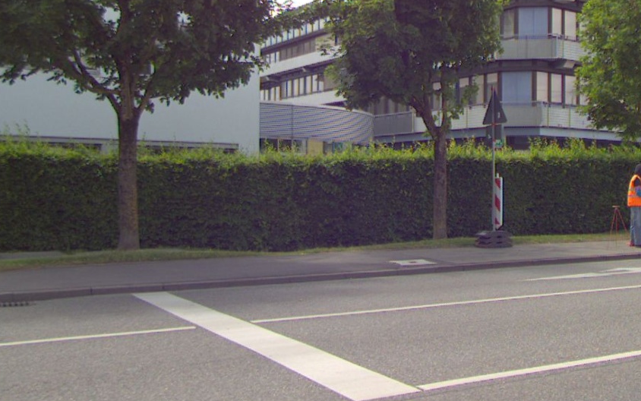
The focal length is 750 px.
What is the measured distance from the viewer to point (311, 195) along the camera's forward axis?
1897 cm

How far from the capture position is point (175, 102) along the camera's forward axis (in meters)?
25.6

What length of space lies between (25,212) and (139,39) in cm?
483

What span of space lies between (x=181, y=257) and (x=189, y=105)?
1426 centimetres

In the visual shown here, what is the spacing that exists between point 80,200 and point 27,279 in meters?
7.18

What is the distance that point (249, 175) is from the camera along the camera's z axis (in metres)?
18.6

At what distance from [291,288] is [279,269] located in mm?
2273

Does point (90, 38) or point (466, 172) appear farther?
point (466, 172)

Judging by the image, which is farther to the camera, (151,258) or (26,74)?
(26,74)

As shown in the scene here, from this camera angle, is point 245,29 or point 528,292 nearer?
point 528,292

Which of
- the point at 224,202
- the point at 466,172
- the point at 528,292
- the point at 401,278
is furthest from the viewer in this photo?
the point at 466,172

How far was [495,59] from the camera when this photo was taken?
133ft

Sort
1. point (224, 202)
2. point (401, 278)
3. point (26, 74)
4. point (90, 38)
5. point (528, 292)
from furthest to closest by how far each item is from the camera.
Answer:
point (26, 74), point (224, 202), point (90, 38), point (401, 278), point (528, 292)

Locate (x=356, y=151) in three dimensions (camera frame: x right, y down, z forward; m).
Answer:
(0.94, -1.22, 19.39)

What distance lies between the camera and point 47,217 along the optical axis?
1695cm

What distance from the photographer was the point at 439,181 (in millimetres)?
18055

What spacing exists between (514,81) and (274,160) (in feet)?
83.4

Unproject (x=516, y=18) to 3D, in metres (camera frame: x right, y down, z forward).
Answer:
(11.05, -9.88, 41.35)

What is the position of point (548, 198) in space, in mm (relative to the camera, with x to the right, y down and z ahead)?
(6425, -54, 20734)

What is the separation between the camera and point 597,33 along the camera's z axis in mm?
21393

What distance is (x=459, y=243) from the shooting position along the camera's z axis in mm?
14629

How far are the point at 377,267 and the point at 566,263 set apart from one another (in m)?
3.19

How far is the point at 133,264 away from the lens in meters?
11.3
